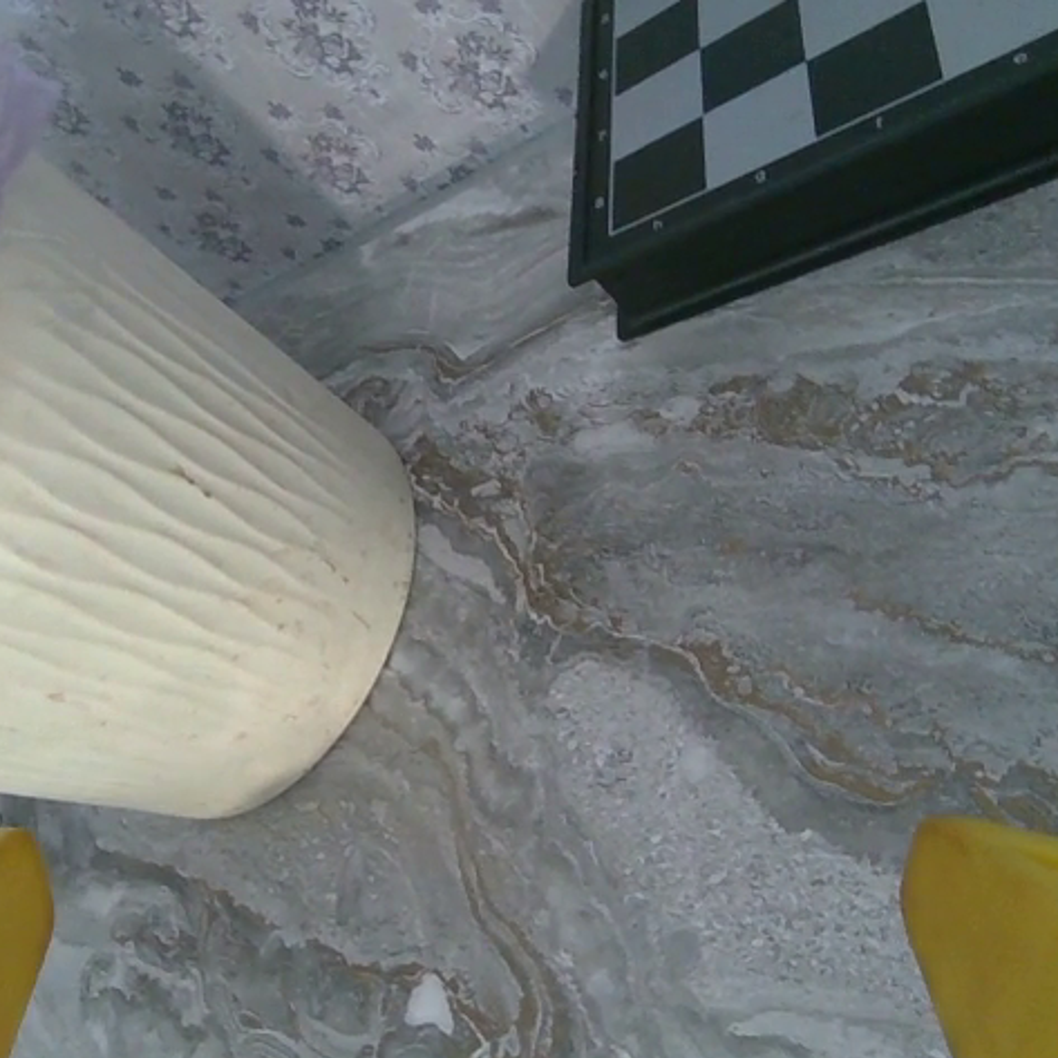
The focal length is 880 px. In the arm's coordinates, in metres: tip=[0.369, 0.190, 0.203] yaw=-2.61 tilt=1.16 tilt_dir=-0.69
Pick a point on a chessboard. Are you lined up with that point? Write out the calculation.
Chessboard: at (716, 101)
Spot straight below the gripper: (947, 1003)
Error right in the picture ≈ 0.023 m (measured parallel to the ground, though from here the point appears left of the landing spot)
Error up in the picture ≈ 0.302 m
Picture right, in the arm's axes = (cos(yaw), sin(yaw)) = (cos(-2.61), sin(-2.61)) = (-0.862, -0.507)
Picture up, in the arm's axes = (-sin(yaw), cos(yaw)) = (0.507, -0.862)
Move = error right × picture right + error up × picture up = 0.023 × (-0.862, -0.507) + 0.302 × (0.507, -0.862) = (0.133, -0.272) m
New position = tip + move = (0.369, 0.190) + (0.133, -0.272) = (0.502, -0.082) m
Distance to move = √(0.133² + (-0.272)²) = 0.303 m
Lined up (within 0.02 m)? 0.303 ≥ 0.02, so no
